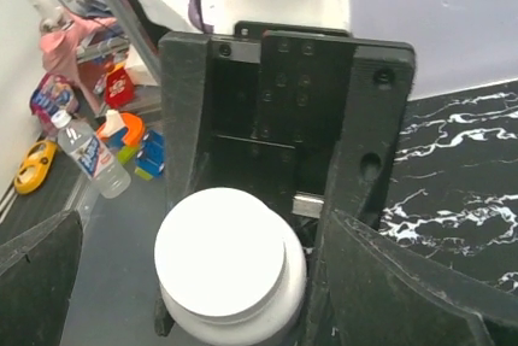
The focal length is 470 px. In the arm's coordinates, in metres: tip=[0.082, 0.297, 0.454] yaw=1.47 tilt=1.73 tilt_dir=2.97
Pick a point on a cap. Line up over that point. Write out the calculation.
Cap: pixel (223, 254)
Spot straight below the gripper: (200, 219)
Gap right in the picture: about 0.005 m
Gap up in the picture: about -0.014 m
Picture right, in the arm's axes = (cos(yaw), sin(yaw)) = (cos(1.47), sin(1.47)) = (0.101, 0.995)
Picture up, in the arm's axes = (-sin(yaw), cos(yaw)) = (-0.995, 0.101)
Move = gap right * picture right + gap up * picture up = 0.005 * (0.101, 0.995) + (-0.014) * (-0.995, 0.101) = (0.014, 0.004) m
Target = tip + move = (0.082, 0.297) + (0.014, 0.004) = (0.096, 0.301) m
Distance to move = sqrt(0.014^2 + 0.004^2) = 0.015 m
Lined up to begin with (within 0.02 m)? 0.015 < 0.02, so yes
